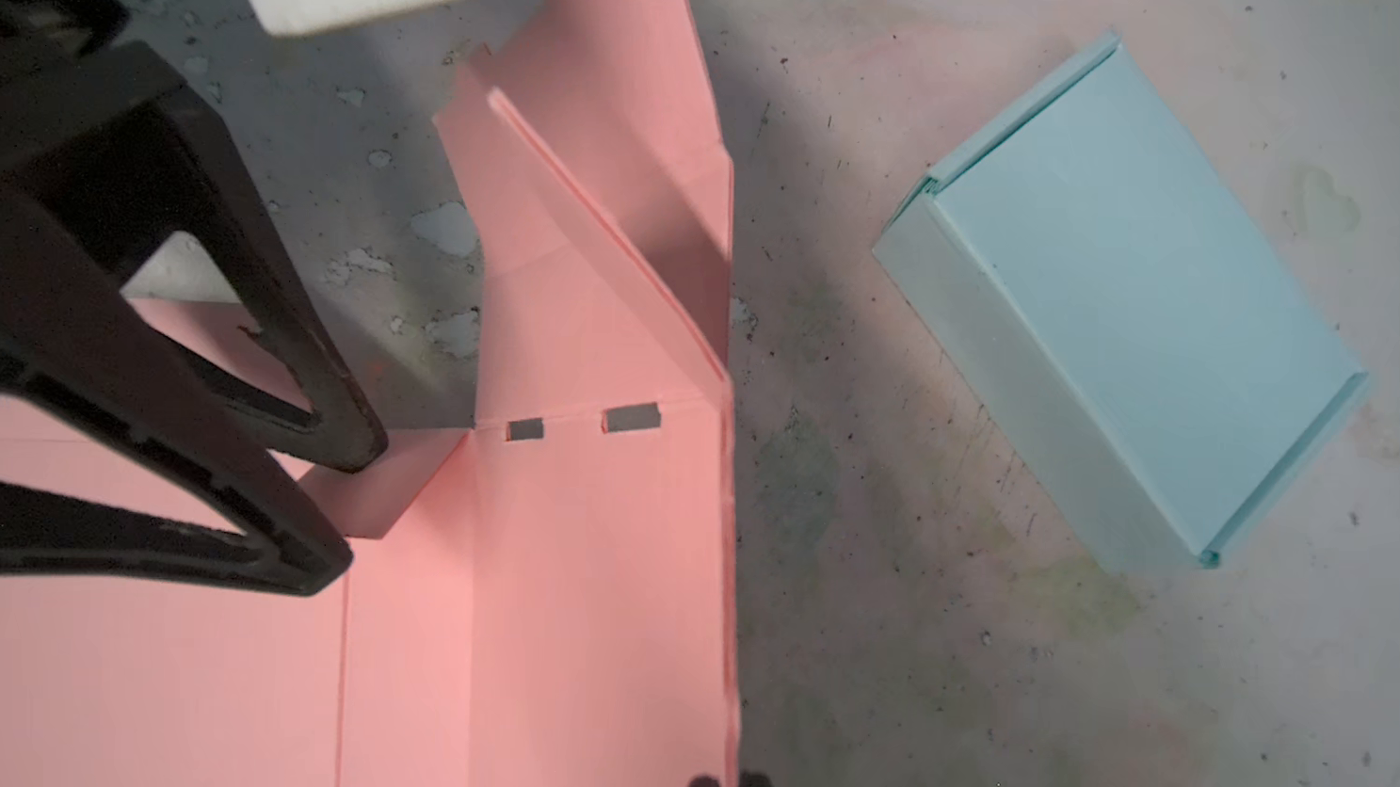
1. Is the pale blue folded box more than 20 centimeters wide, edge to edge?
A. No B. Yes
A
2. Estimate depth: the pale blue folded box.
A. 21.8 centimeters B. 59.9 centimeters C. 36.1 centimeters D. 13.1 centimeters
A
